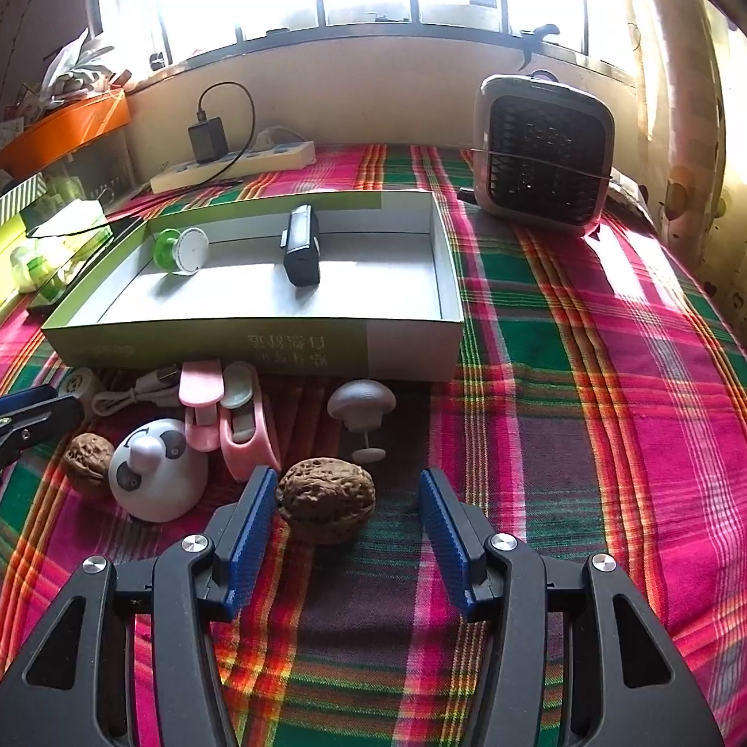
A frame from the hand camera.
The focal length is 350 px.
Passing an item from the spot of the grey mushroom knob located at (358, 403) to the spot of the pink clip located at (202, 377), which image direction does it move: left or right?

left

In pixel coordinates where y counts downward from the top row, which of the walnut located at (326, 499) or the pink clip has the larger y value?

the walnut

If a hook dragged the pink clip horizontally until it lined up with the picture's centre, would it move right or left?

right

